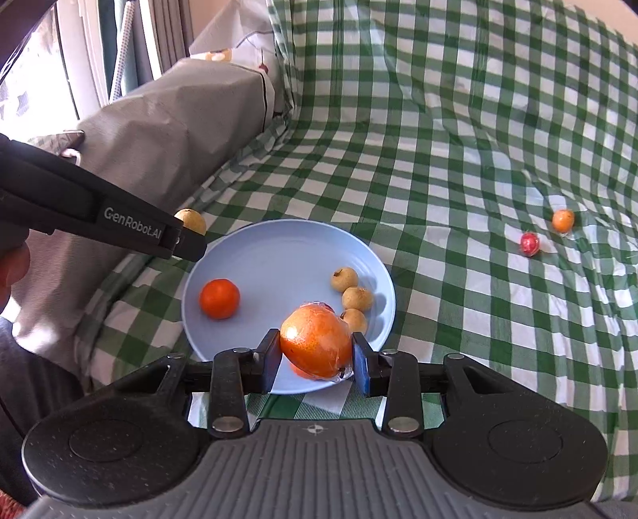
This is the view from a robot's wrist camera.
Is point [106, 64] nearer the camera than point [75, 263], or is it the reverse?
point [75, 263]
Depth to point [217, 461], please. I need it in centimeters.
4.5 cm
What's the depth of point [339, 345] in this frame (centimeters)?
12.0 cm
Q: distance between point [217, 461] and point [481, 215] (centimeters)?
42.3 cm
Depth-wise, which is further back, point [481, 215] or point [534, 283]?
point [481, 215]
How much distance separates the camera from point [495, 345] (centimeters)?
24.3 cm
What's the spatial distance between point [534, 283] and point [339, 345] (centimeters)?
30.8 cm
